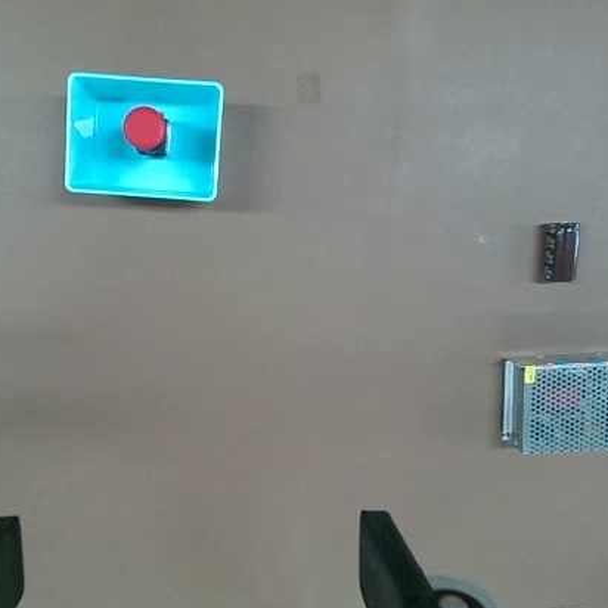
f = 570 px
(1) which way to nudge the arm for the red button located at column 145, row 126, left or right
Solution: The red button located at column 145, row 126? left.
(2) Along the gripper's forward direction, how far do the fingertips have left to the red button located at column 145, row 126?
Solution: Close to 38.2 centimeters.
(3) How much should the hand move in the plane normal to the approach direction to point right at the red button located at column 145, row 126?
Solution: The gripper should go 6.9 centimeters to the left and 20.0 centimeters up.
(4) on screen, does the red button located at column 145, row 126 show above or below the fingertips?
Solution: In the frame, the red button located at column 145, row 126 is above the fingertips.
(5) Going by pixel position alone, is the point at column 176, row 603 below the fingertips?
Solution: Yes.
